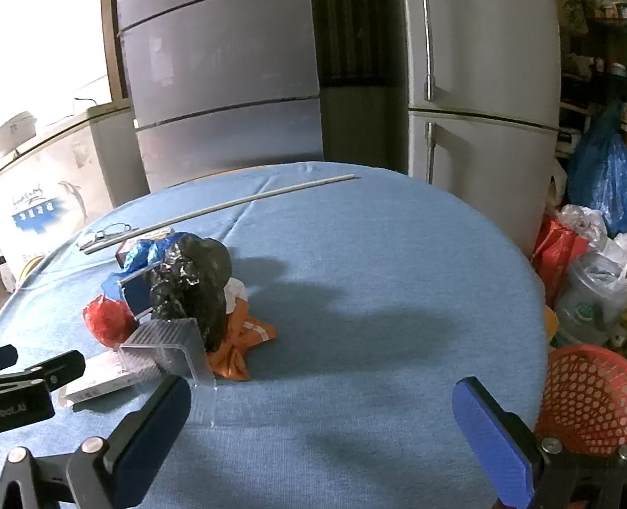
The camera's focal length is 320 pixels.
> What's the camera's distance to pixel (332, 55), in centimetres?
124.3cm
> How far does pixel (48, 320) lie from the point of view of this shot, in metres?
0.324m
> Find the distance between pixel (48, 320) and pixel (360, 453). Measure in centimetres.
44.0cm
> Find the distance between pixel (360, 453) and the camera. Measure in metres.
0.175m
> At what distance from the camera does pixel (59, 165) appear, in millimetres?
907mm
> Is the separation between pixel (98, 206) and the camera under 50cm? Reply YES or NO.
NO
